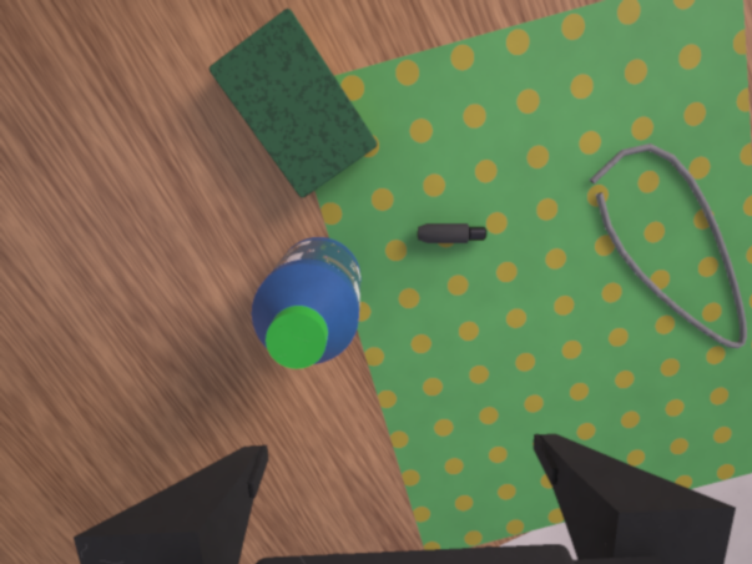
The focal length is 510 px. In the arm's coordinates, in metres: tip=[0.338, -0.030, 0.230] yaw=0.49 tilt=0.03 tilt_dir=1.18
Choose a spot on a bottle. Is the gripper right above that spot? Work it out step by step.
Bottle: at (308, 303)
Where the gripper would land: (382, 285)
Gap right in the picture ≈ -0.041 m
Gap up in the picture ≈ 0.022 m (measured in the arm's xy plane; from this camera angle, the point appears below the landing spot)
Picture right, in the arm's axes = (cos(yaw), sin(yaw)) = (cos(0.49), sin(0.49)) = (0.882, 0.471)
Picture up, in the arm's axes = (-sin(yaw), cos(yaw)) = (-0.471, 0.882)
Move = gap right * picture right + gap up * picture up = -0.041 * (0.882, 0.471) + 0.022 * (-0.471, 0.882) = (-0.047, 0.000) m
Target = tip + move = (0.338, -0.030) + (-0.047, 0.000) = (0.291, -0.030) m
Length of the move = sqrt((-0.047)^2 + 0.000^2) = 0.047 m
Lined up (within 0.02 m)? 0.047 >= 0.02, so no
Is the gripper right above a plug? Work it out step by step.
Plug: at (450, 232)
Where the gripper would land: (382, 285)
Gap right in the picture ≈ 0.050 m
Gap up in the picture ≈ 0.041 m
Picture right, in the arm's axes = (cos(yaw), sin(yaw)) = (cos(0.49), sin(0.49)) = (0.882, 0.471)
Picture up, in the arm's axes = (-sin(yaw), cos(yaw)) = (-0.471, 0.882)
Move = gap right * picture right + gap up * picture up = 0.050 * (0.882, 0.471) + 0.041 * (-0.471, 0.882) = (0.025, 0.060) m
Target = tip + move = (0.338, -0.030) + (0.025, 0.060) = (0.363, 0.030) m
Length of the move = sqrt(0.025^2 + 0.060^2) = 0.065 m
Lined up (within 0.02 m)? 0.065 >= 0.02, so no
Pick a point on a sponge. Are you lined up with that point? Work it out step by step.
Sponge: at (293, 104)
Where the gripper would land: (382, 285)
Gap right in the picture ≈ -0.053 m
Gap up in the picture ≈ 0.129 m
Picture right, in the arm's axes = (cos(yaw), sin(yaw)) = (cos(0.49), sin(0.49)) = (0.882, 0.471)
Picture up, in the arm's axes = (-sin(yaw), cos(yaw)) = (-0.471, 0.882)
Move = gap right * picture right + gap up * picture up = -0.053 * (0.882, 0.471) + 0.129 * (-0.471, 0.882) = (-0.108, 0.089) m
Target = tip + move = (0.338, -0.030) + (-0.108, 0.089) = (0.230, 0.059) m
Length of the move = sqrt((-0.108)^2 + 0.089^2) = 0.140 m
Lined up (within 0.02 m)? 0.140 >= 0.02, so no
